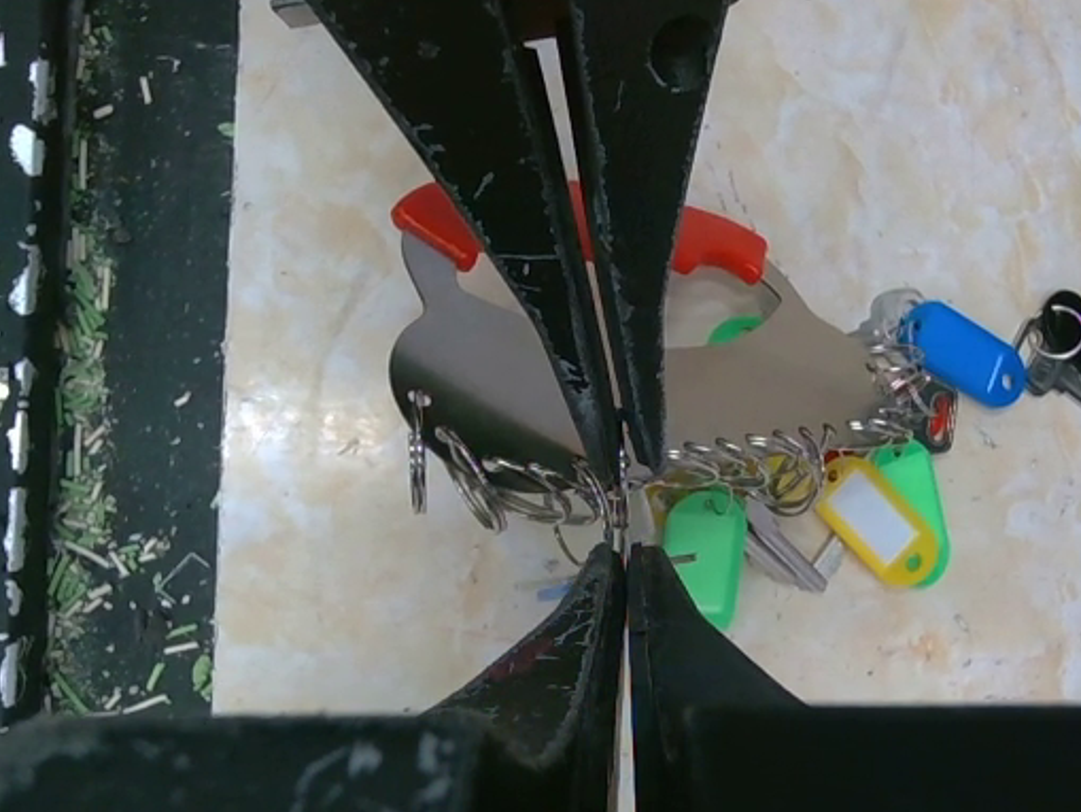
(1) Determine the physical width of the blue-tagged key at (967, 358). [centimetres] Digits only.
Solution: 2.0
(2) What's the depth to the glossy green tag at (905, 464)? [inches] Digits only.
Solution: 10.2
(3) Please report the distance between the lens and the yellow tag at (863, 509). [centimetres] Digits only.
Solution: 25.6
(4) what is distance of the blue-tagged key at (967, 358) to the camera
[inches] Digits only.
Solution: 10.1
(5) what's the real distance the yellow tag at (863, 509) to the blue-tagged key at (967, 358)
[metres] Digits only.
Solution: 0.057
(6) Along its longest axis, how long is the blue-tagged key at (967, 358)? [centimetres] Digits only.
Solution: 4.4
